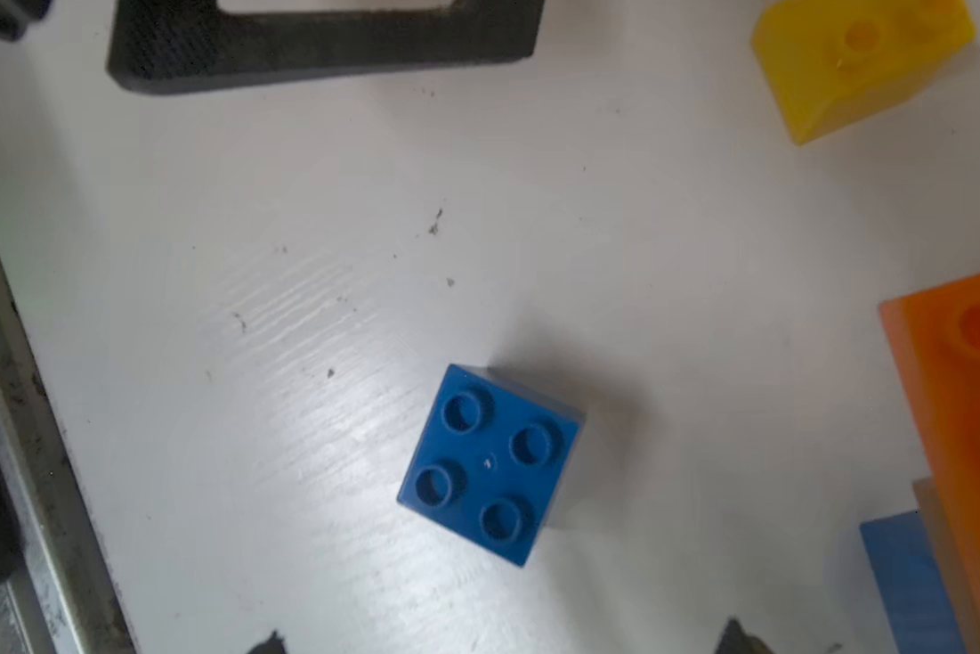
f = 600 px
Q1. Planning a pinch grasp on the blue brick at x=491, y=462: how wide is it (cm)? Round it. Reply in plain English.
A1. The real width of the blue brick at x=491, y=462 is roughly 3 centimetres.

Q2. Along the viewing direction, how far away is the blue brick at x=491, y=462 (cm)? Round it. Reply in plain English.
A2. The blue brick at x=491, y=462 appears at a camera distance of 13 centimetres.

